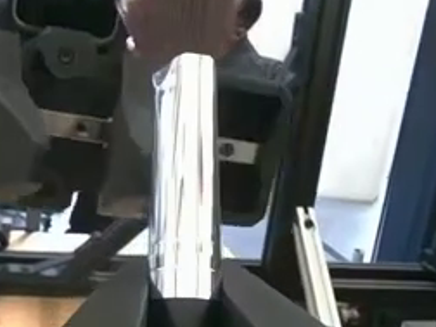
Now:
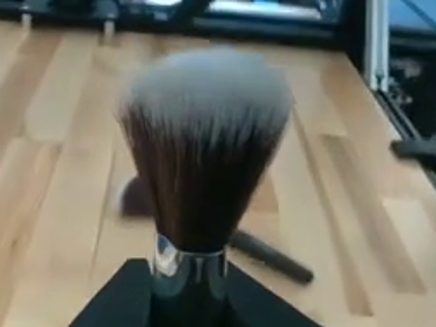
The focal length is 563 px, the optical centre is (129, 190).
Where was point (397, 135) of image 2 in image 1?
out of view
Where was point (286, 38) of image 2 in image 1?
hidden
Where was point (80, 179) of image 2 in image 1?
out of view
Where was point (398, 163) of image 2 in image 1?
out of view
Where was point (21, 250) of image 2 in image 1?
out of view
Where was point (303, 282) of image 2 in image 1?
out of view
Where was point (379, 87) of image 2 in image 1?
out of view
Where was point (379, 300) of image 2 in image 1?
out of view
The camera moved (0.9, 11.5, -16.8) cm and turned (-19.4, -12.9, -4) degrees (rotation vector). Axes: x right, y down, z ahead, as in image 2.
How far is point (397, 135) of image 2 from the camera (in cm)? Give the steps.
In image 1: out of view, so can't triangulate
Estimated depth ≈ 55.5 cm
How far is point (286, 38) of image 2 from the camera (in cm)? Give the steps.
In image 1: hidden, so can't triangulate
Estimated depth ≈ 73.7 cm
